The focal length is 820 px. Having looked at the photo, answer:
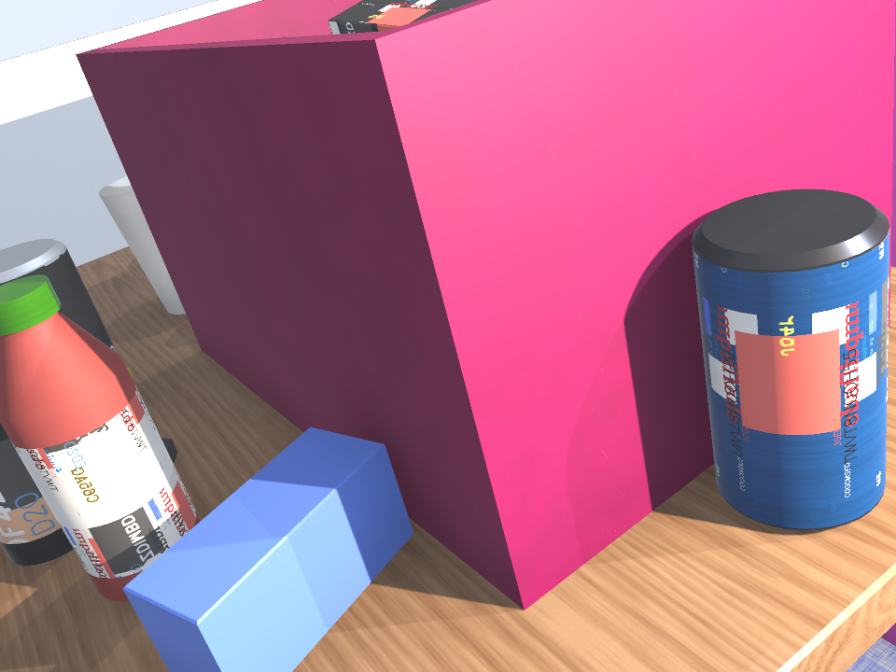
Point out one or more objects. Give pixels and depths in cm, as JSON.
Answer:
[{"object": "bottle", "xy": [87, 439], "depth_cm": 34.7}, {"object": "block", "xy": [275, 559], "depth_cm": 31.0}]

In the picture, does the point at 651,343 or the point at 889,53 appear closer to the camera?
the point at 651,343

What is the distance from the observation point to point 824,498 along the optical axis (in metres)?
0.312

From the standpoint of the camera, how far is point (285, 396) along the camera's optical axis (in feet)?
1.568

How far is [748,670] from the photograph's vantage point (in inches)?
10.95

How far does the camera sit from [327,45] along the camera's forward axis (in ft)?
0.814

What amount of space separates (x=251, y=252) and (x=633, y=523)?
0.221m

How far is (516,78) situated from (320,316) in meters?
0.152

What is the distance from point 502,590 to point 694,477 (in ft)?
0.339

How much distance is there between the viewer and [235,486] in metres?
0.448

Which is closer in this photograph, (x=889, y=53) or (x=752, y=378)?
(x=752, y=378)

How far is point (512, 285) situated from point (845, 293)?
0.111m

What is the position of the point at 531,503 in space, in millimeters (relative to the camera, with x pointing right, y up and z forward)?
(32, -63, 310)

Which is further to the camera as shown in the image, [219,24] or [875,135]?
[219,24]

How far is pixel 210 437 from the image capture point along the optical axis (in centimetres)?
50.2

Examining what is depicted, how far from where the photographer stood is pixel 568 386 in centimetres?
30.5

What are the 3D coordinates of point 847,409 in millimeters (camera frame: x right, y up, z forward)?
(143, -26, 295)

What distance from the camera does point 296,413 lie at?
474 millimetres
